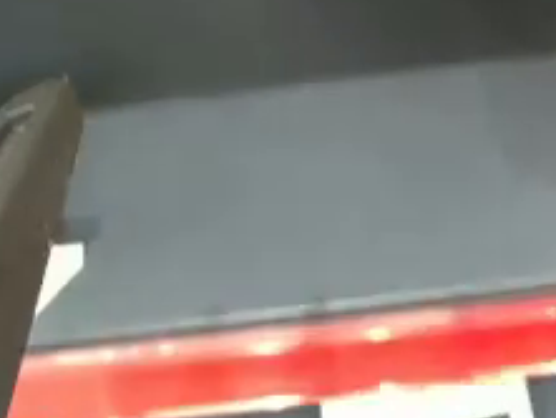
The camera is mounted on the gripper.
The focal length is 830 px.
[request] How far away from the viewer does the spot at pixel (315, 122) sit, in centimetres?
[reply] approx. 44 cm
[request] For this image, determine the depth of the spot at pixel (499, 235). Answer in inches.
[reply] approx. 15 in
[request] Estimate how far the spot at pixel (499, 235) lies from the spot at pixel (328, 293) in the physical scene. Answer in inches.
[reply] approx. 3 in
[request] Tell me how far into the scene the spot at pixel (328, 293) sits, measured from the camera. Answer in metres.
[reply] approx. 0.38 m
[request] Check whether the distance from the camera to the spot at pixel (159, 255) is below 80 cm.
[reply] yes
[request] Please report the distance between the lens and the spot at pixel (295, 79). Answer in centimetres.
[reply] approx. 45 cm
